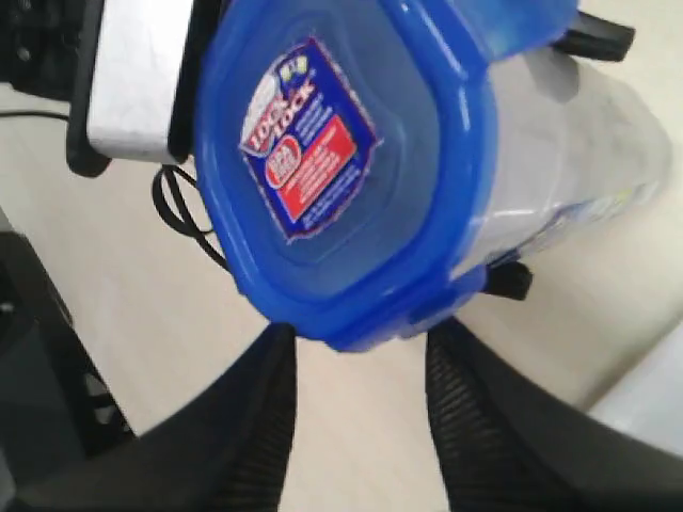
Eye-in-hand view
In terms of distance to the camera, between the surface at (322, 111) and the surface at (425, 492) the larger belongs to the surface at (425, 492).
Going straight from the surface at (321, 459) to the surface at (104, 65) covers 25.2 centimetres.
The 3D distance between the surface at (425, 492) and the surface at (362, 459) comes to 3.9 centimetres.
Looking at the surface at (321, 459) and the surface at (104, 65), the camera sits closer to the surface at (104, 65).
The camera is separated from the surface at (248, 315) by 35.1 centimetres.
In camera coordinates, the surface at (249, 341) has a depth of 34.9 centimetres.
